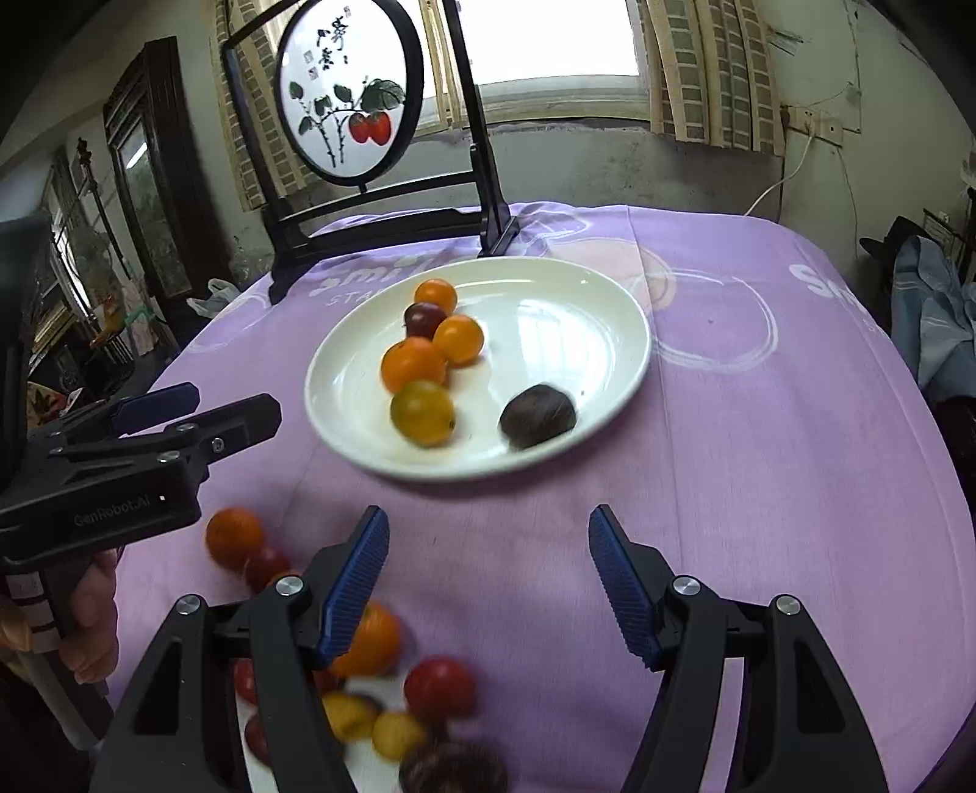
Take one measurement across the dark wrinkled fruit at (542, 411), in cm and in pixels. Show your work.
Actual span ~ 4.1 cm
Opposite edges: (501, 431), (570, 399)
Apparent span = sqrt((570 - 501)**2 + (431 - 399)**2) = 76 px
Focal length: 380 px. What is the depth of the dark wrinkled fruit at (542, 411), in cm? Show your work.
Distance = focal length * actual span / apparent span = 380 * 4.1 / 76 = 20.5 cm
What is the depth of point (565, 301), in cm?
30.6
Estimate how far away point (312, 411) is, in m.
0.228
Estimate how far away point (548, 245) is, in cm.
40.3
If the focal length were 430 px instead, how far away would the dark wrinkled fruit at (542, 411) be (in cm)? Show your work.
Distance = focal length * actual span / apparent span = 430 * 4.1 / 76 = 23.2 cm
